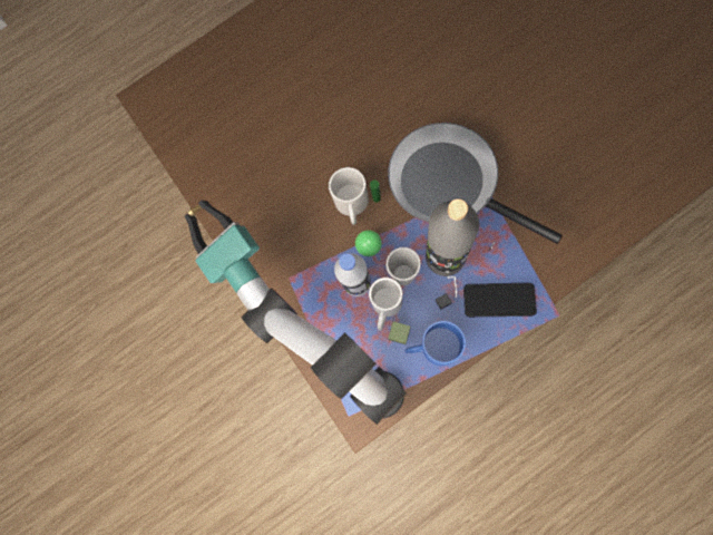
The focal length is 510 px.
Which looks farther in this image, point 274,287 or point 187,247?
point 187,247

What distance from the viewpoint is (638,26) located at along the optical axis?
1.22m

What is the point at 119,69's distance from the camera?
7.036 feet

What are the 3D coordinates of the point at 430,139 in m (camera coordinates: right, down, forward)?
(0.171, -0.295, 1.189)

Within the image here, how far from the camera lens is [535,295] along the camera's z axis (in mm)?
1087

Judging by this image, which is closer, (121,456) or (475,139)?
(475,139)

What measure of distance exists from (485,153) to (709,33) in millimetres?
608

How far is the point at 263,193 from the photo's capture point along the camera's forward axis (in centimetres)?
121.8

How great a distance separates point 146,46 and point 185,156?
1203 mm

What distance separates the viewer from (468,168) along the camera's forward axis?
1173 millimetres

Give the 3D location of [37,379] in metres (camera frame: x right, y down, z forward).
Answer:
(-1.157, 0.406, 1.864)

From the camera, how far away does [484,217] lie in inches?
45.12

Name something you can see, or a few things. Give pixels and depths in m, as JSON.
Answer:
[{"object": "phone", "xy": [499, 300], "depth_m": 1.092}, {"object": "pan", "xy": [450, 174], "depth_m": 1.174}, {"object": "block", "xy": [399, 332], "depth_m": 1.072}, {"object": "cup", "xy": [403, 265], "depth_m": 1.135}]

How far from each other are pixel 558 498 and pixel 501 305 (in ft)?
2.88

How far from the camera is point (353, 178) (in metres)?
1.16

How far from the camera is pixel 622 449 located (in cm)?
161.4

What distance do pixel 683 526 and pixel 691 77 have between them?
1.29 m
